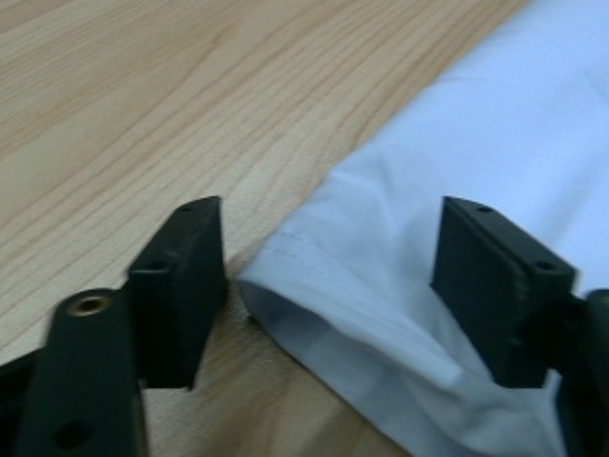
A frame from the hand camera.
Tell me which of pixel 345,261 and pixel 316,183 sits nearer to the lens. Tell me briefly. Looks like pixel 345,261.
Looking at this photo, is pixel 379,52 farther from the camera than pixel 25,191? yes
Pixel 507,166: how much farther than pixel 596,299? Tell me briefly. By about 1.7 inches.
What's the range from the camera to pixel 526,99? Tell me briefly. Roughly 4.5 inches from the viewpoint.
